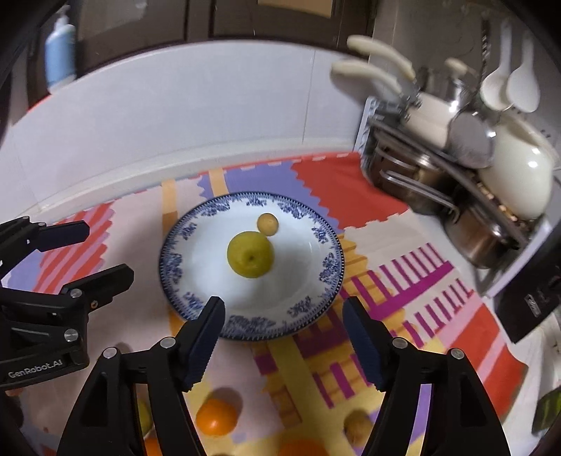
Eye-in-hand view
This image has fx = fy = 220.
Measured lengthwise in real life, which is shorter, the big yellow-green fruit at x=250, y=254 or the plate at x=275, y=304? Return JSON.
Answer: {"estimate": "big yellow-green fruit"}
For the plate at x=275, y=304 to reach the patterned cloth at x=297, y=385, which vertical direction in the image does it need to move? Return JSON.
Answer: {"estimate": "down"}
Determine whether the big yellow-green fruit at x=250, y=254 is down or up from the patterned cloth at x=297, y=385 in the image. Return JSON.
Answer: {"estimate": "up"}
